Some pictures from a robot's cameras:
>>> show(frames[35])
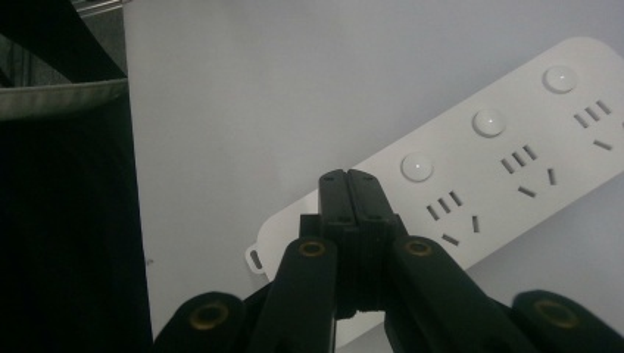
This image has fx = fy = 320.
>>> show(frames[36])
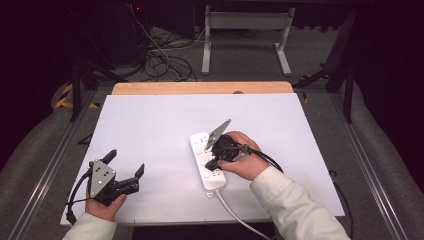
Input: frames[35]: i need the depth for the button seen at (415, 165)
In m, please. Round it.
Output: 0.16 m
